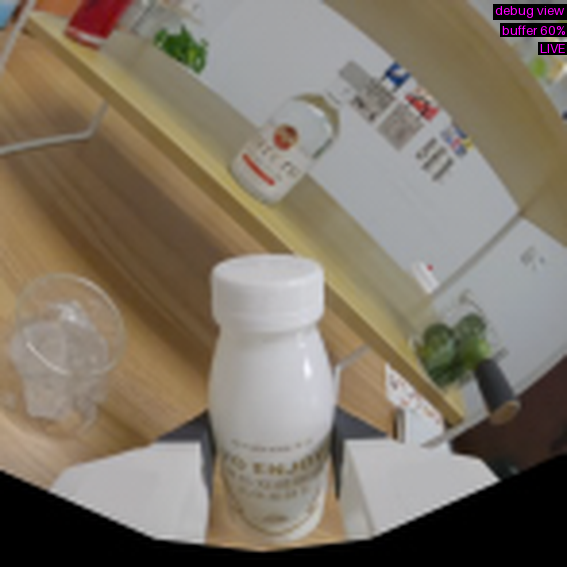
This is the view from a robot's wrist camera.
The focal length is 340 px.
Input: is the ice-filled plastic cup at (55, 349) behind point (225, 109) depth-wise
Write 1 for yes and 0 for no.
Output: 0
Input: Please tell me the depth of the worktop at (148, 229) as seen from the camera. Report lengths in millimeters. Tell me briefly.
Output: Looks like 361 mm.
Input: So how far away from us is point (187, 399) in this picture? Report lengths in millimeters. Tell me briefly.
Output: 260 mm or so.
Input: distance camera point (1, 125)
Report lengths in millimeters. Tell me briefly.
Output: 255 mm or so.
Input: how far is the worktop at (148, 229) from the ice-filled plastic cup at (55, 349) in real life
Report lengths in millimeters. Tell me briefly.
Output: Best guess: 234 mm.
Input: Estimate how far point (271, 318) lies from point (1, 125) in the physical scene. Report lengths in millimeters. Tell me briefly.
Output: The distance is about 412 mm.
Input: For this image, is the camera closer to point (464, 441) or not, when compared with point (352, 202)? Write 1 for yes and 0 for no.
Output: 0
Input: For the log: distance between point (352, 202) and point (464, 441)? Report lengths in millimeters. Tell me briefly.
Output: It comes to 2232 mm.
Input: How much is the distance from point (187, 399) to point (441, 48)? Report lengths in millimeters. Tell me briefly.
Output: About 329 mm apart.
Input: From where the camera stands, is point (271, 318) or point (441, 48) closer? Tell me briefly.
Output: Going with point (271, 318).
